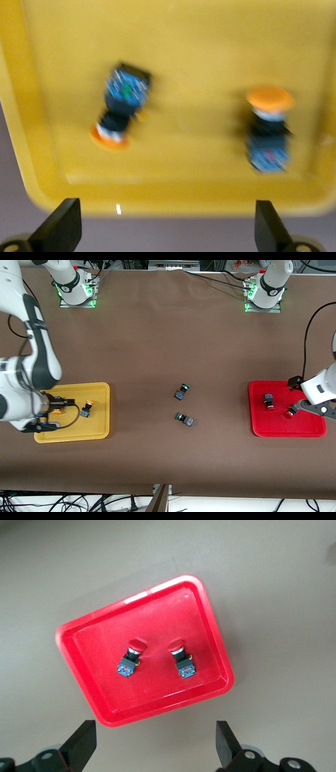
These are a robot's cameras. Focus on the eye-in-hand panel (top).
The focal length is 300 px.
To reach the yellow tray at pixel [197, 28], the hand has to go right.
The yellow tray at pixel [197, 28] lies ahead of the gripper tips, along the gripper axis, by 12.4 cm.
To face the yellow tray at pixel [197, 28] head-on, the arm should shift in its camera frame up.
